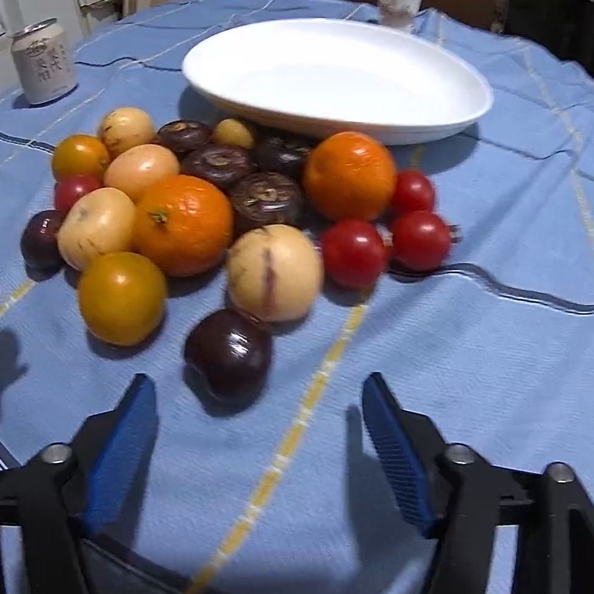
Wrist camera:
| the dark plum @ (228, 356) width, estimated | 3.1 cm. |
